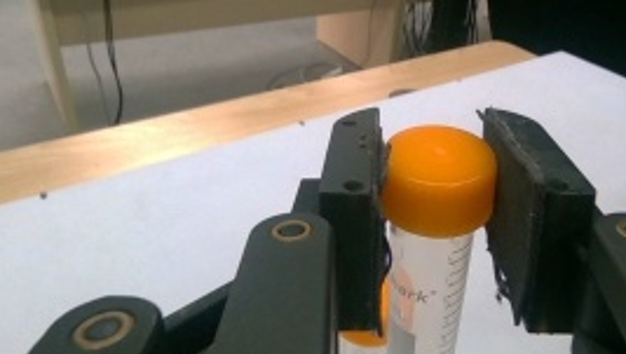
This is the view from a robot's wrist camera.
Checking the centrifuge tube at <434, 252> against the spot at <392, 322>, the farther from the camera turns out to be the spot at <392, 322>.
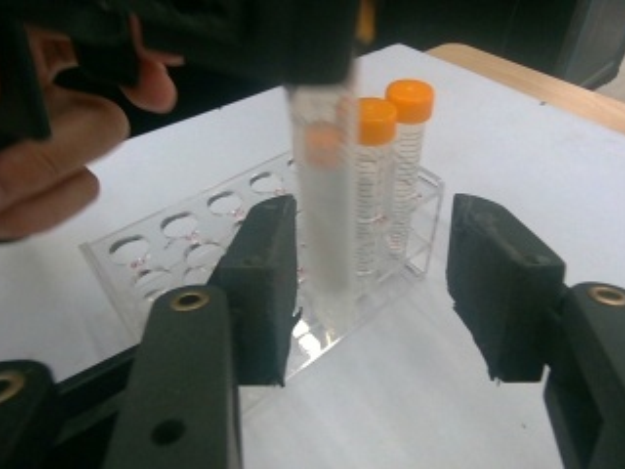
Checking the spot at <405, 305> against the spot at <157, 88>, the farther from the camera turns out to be the spot at <405, 305>.
